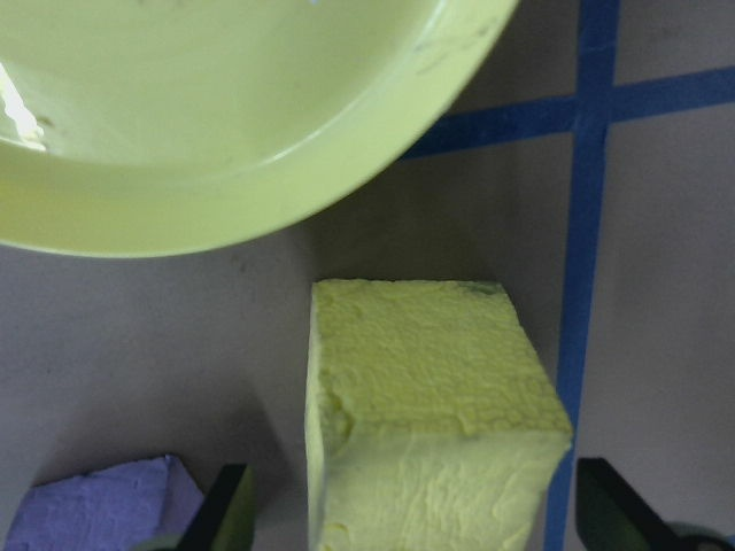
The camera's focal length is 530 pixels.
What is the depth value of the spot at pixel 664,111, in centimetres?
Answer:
approximately 14.4 centimetres
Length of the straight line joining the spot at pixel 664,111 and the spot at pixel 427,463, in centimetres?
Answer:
approximately 11.3 centimetres
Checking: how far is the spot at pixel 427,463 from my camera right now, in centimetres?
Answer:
approximately 11.9 centimetres
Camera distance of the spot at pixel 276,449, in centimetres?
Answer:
approximately 19.8 centimetres
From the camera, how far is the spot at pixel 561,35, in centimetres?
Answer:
approximately 13.1 centimetres
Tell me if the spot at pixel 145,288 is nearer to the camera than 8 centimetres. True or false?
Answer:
false
